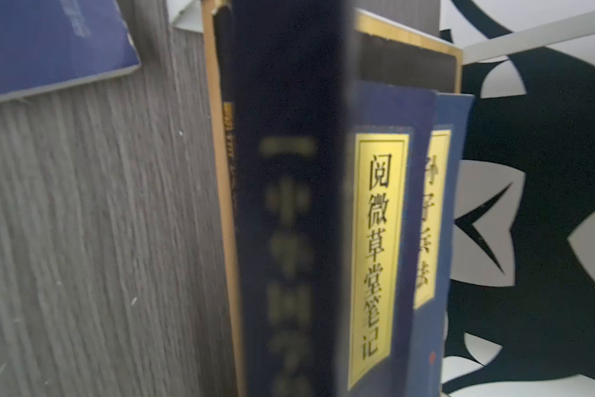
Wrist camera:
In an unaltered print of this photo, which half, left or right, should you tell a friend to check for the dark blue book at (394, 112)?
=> Right.
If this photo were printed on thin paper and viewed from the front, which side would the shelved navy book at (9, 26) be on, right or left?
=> Left.
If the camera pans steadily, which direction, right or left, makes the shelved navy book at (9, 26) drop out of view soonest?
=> Right.
